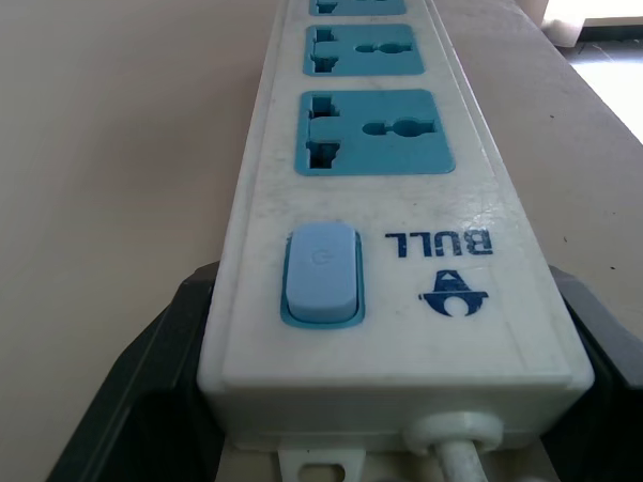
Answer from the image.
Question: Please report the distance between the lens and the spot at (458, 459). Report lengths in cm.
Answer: around 6.4 centimeters

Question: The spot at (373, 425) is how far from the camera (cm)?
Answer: around 6.7 centimeters

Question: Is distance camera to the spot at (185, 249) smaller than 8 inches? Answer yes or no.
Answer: yes

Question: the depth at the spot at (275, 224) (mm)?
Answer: around 76 millimeters

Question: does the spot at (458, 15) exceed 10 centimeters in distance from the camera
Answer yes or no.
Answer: yes

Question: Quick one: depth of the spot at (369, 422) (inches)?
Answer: around 2.6 inches

